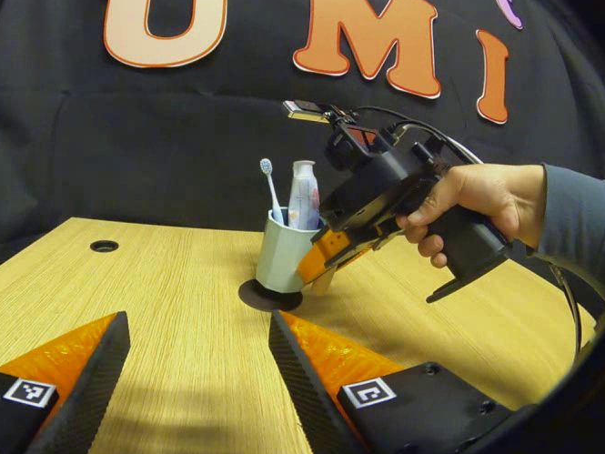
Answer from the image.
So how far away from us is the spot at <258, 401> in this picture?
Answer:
Approximately 246 mm.
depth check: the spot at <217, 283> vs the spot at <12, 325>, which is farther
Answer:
The spot at <217, 283>.
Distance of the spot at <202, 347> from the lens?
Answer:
Approximately 303 mm.
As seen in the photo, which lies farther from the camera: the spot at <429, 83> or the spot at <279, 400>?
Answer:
The spot at <429, 83>.
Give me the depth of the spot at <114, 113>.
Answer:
Approximately 466 mm.
